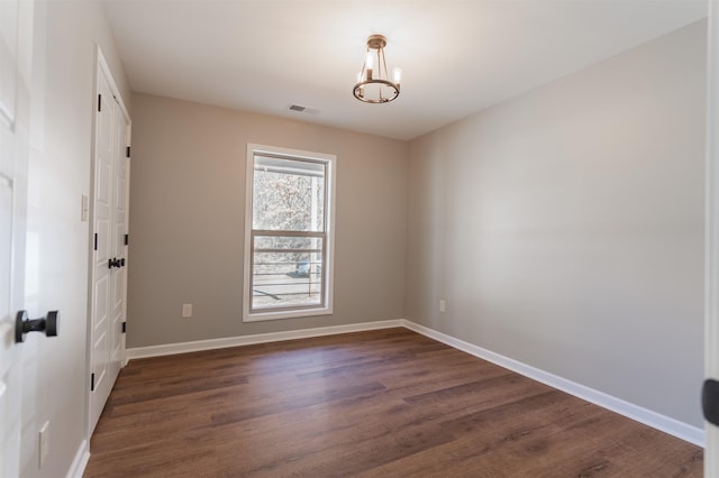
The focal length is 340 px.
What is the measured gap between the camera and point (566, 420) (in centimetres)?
234

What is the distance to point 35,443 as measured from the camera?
1203mm

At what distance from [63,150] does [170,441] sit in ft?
5.48

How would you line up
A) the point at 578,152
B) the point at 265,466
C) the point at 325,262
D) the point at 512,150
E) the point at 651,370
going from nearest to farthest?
the point at 265,466 → the point at 651,370 → the point at 578,152 → the point at 512,150 → the point at 325,262

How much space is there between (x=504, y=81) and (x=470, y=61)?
1.68 ft

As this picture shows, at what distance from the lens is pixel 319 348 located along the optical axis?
3719 millimetres

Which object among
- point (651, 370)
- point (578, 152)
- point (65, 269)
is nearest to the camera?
point (65, 269)

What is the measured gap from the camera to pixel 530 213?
3121mm

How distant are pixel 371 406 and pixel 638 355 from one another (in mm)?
1902

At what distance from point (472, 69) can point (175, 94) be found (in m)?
2.82

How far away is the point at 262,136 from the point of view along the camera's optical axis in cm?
389

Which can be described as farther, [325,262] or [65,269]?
[325,262]

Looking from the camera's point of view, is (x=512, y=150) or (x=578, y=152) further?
(x=512, y=150)

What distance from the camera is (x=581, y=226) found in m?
2.72

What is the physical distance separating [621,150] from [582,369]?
1693mm

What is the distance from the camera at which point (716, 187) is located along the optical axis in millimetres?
500

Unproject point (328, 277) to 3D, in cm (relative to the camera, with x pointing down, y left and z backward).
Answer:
(49, 39, -432)

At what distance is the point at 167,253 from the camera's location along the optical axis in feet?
11.3

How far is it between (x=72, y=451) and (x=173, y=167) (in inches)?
102

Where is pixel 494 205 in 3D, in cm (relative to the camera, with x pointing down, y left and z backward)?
(-34, -138, -348)

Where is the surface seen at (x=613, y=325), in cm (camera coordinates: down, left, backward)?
(64, -187, -250)

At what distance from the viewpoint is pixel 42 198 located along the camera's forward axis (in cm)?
126

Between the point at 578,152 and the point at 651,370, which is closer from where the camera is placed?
the point at 651,370
